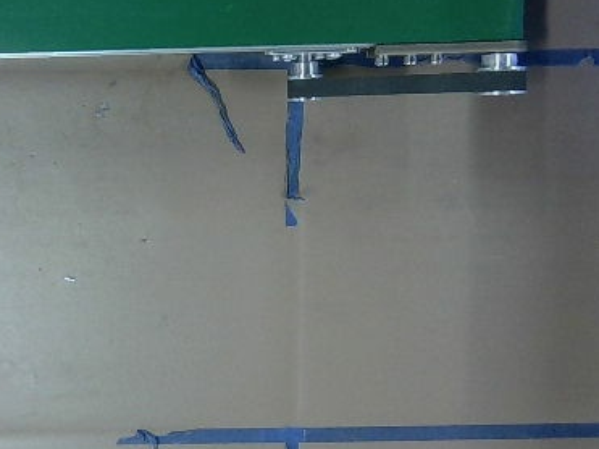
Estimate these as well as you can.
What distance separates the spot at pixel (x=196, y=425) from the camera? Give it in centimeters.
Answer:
48.5
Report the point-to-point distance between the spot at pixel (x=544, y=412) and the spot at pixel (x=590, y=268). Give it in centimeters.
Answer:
9.8
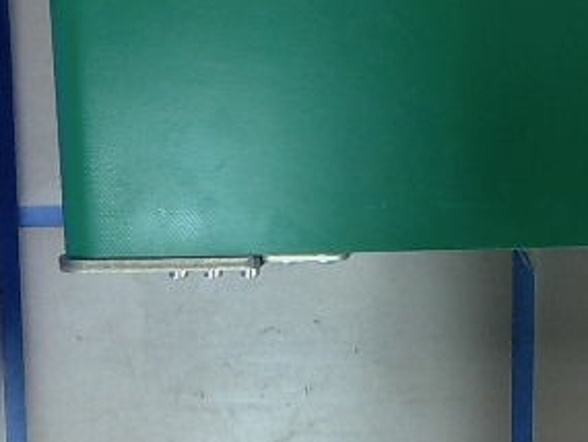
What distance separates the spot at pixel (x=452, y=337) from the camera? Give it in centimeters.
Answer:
43.9
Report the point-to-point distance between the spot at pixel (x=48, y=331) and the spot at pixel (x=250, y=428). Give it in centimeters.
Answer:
10.4
